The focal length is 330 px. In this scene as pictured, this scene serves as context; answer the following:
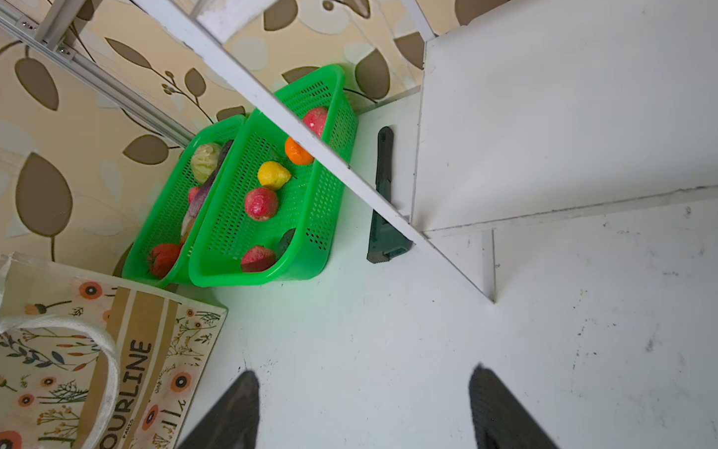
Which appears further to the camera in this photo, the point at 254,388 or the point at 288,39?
the point at 288,39

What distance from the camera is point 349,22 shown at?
0.510m

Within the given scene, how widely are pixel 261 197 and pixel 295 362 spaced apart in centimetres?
27.6

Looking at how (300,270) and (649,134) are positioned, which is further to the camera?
(300,270)

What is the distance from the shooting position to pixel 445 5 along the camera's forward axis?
1.505 feet

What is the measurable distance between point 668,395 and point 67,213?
0.929m

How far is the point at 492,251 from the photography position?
36.5 cm

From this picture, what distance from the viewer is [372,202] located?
19.9 centimetres

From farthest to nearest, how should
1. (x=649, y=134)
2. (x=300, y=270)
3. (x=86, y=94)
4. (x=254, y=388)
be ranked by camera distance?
(x=86, y=94), (x=300, y=270), (x=649, y=134), (x=254, y=388)

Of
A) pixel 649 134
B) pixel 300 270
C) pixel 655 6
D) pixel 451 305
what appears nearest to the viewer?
pixel 649 134

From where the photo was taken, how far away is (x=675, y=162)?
15.8 cm

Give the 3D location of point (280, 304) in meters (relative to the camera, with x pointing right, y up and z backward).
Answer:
(-0.121, -0.116, -0.536)

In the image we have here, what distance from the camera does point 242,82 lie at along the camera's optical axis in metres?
0.133

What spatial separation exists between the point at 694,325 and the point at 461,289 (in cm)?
18.3

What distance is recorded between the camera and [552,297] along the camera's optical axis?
31.4cm

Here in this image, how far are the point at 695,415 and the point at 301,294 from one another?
1.401 feet

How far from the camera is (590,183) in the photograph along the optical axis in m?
0.177

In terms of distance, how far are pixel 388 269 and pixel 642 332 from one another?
255mm

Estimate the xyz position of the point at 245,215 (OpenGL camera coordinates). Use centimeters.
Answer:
(-21.6, 1.7, -64.4)

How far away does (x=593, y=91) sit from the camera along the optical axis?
19.6 centimetres

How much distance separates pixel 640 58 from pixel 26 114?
0.934 metres

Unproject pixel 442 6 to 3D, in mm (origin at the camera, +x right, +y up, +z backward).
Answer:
(121, 295, -460)

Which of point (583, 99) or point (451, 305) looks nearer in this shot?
point (583, 99)
